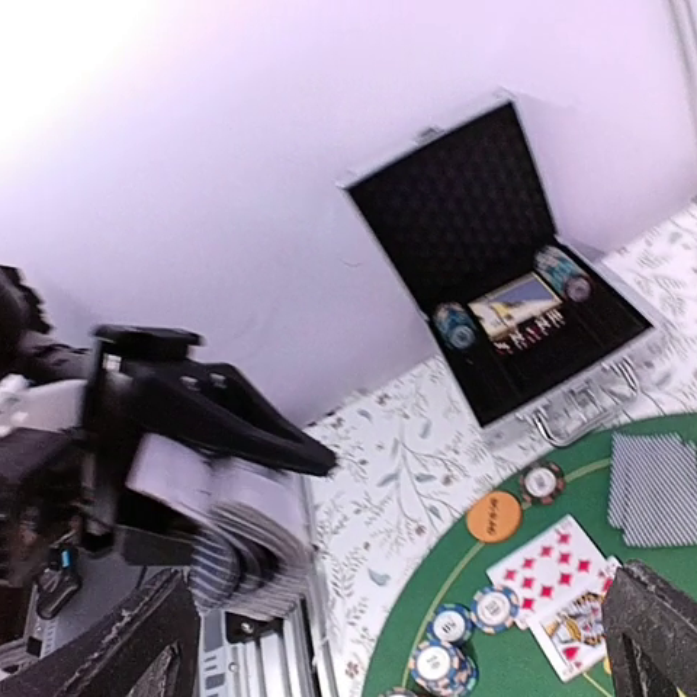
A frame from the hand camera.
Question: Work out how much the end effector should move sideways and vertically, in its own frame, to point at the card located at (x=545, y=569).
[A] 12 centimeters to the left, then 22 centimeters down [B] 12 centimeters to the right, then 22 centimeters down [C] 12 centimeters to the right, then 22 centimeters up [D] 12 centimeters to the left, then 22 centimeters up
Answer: [B]

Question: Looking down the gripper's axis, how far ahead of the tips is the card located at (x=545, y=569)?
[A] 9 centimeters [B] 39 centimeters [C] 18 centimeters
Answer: [C]

